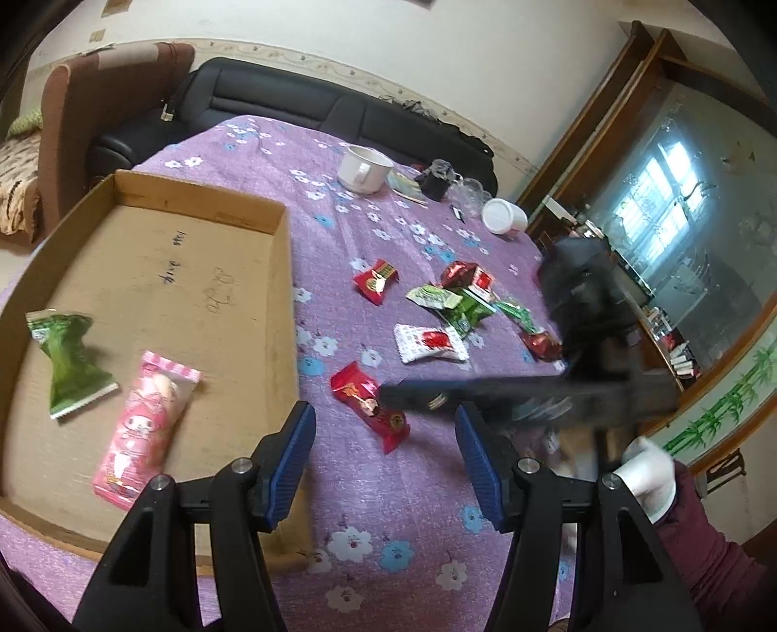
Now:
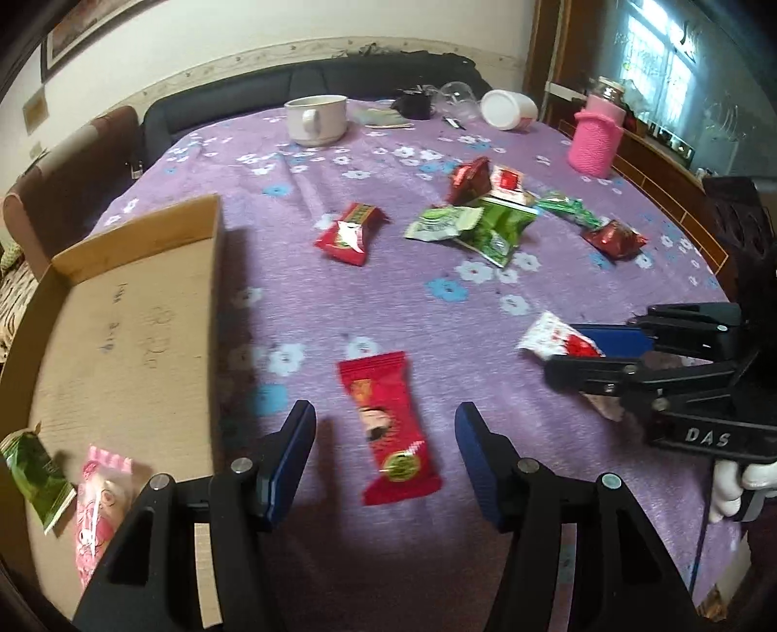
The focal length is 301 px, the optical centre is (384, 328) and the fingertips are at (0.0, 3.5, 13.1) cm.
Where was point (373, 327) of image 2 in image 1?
[380, 346]
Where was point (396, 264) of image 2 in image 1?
[398, 313]
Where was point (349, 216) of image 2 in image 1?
[379, 269]
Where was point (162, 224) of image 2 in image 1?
[233, 203]
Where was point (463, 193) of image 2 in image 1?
[452, 282]
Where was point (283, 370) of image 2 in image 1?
[323, 352]
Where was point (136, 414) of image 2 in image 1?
[195, 342]
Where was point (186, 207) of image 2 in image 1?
[259, 201]
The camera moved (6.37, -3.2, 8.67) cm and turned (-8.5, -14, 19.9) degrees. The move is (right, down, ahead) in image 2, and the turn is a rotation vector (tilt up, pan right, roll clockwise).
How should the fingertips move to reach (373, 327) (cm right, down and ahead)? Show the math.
In image 1: (380, 346)
Lens distortion: small
Corrected for the turn = (380, 346) rotated by (8.5, 14, -19.9) degrees = (452, 289)
Shift in x = 452 - 373 = 79 px
Pixels from centre = 452 - 384 = 68 px
Depth = (focal length * move right - pixels from centre * move ahead) / shift = (301 * 6.37 - 68 * 8.67) / 79 = (1917.37 - 589.56) / 79 = 1327.81 / 79 = 16.8 cm
Right of the camera = (x - centre x) * depth / focal length = (373 - 384) * 16.8 / 301 = -0.6 cm
Down from the camera = (y - centre y) * depth / focal length = (327 - 328) * 16.8 / 301 = -0.1 cm
From the fingertips = (right, down, depth) - fingertips = (-0.6, -0.1, 16.8) - (0.0, 3.5, 13.1) = (-0.6, -3.6, 3.7) cm
Is that point where the fingertips would close? no
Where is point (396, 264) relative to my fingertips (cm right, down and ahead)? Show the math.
In image 1: (398, 313)
Lens distortion: small
Corrected for the turn = (398, 313) rotated by (8.5, 14, -19.9) degrees = (459, 249)
Shift in x = 459 - 396 = 63 px
Pixels from centre = 459 - 384 = 75 px
Depth = (focal length * move right - pixels from centre * move ahead) / shift = (301 * 6.37 - 75 * 8.67) / 63 = (1917.37 - 650.25) / 63 = 1267.12 / 63 = 20.1 cm
Right of the camera = (x - centre x) * depth / focal length = (396 - 384) * 20.1 / 301 = 0.8 cm
Down from the camera = (y - centre y) * depth / focal length = (264 - 328) * 20.1 / 301 = -4.3 cm
From the fingertips = (right, down, depth) - fingertips = (0.8, -4.3, 20.1) - (0.0, 3.5, 13.1) = (0.8, -7.8, 7.0) cm
Is that point where the fingertips would close? no
